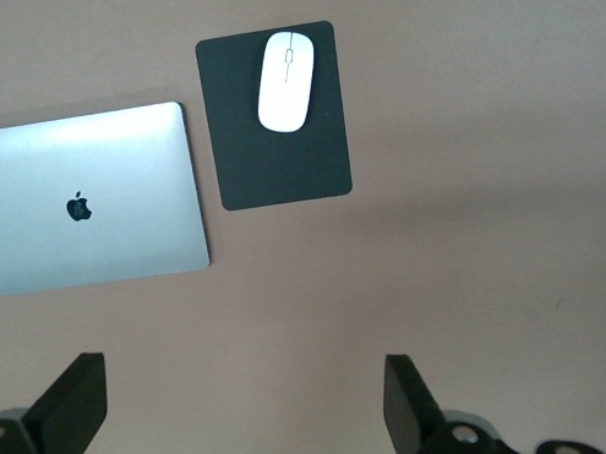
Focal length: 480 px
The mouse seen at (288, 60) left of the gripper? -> No
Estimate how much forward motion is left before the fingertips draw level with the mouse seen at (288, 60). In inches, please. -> The mouse seen at (288, 60) is 15.6 inches ahead.
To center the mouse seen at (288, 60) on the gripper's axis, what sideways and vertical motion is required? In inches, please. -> Move 1.0 inches right and 7.4 inches up.
